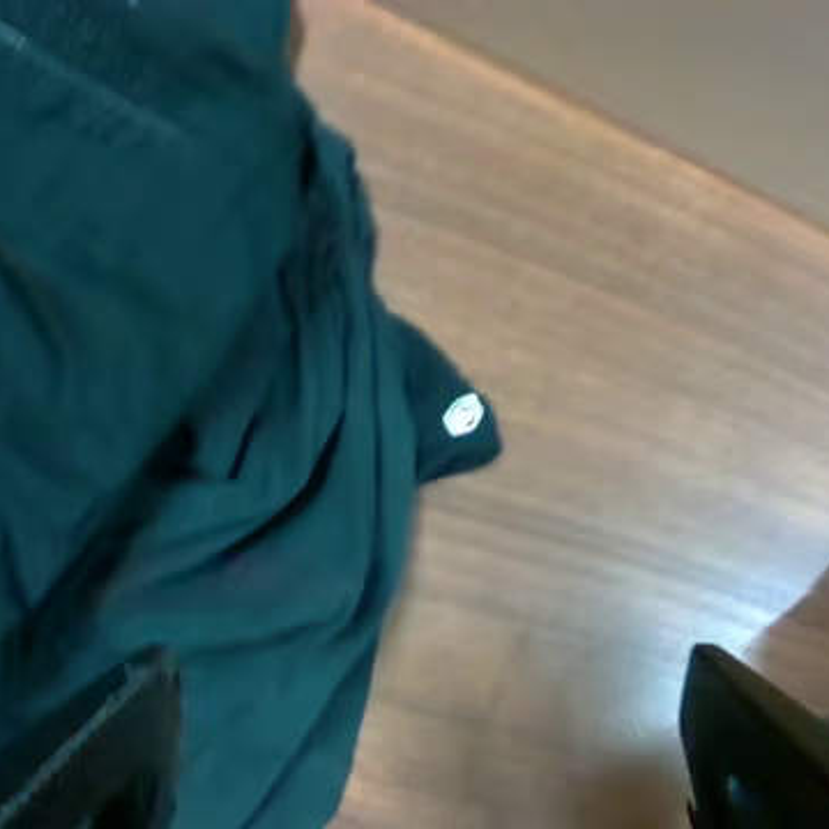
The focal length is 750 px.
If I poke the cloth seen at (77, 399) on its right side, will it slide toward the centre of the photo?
No

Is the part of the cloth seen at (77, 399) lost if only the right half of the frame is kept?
Yes

